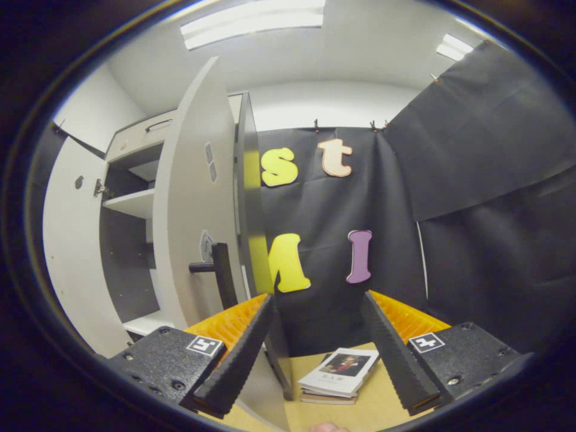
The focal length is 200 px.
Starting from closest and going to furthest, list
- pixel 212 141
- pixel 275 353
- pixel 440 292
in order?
pixel 212 141, pixel 275 353, pixel 440 292

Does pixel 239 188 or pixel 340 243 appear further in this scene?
pixel 340 243

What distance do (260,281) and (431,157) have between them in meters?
0.916

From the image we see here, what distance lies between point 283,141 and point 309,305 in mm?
943

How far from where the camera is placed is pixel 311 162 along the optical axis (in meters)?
0.931

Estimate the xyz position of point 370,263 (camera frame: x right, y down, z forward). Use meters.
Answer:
(0.383, 0.252, 0.818)

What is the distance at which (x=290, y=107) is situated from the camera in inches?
41.86

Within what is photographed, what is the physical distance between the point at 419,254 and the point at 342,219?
1.532 feet

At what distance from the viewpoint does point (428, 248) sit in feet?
2.483

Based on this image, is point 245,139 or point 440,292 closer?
point 245,139

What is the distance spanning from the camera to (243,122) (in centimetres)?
40.0

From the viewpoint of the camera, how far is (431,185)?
0.709m

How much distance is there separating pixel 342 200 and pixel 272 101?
2.942 feet

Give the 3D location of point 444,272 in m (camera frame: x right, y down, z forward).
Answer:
(0.732, 0.304, 0.652)

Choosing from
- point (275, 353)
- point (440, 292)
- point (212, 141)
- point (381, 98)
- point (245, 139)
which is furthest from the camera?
point (381, 98)

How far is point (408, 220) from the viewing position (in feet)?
2.706

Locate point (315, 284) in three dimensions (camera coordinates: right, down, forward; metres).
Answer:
(0.115, 0.341, 0.793)

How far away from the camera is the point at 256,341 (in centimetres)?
9.8

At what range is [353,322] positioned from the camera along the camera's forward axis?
0.775 metres

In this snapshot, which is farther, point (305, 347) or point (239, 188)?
point (305, 347)

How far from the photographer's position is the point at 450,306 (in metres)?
0.578

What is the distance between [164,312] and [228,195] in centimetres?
65.1

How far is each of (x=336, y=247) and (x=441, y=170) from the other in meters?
0.639
